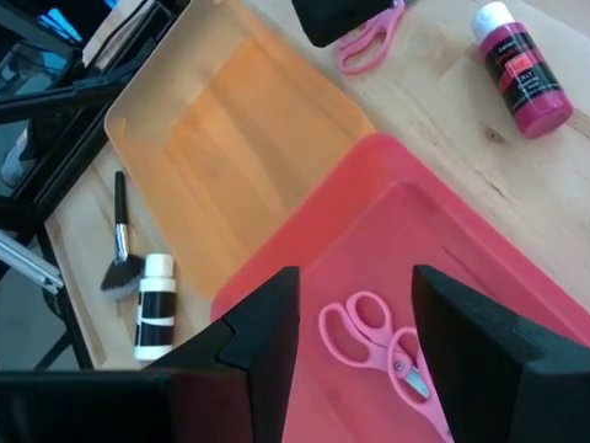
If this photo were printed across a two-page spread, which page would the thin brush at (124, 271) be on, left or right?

left

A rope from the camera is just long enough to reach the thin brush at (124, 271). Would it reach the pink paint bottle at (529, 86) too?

yes

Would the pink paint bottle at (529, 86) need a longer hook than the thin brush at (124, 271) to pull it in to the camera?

no

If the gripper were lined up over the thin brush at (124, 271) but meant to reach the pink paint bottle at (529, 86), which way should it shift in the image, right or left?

right

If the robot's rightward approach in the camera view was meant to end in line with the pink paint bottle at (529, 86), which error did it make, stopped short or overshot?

stopped short

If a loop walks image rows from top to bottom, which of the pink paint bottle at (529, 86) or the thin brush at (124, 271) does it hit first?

the pink paint bottle

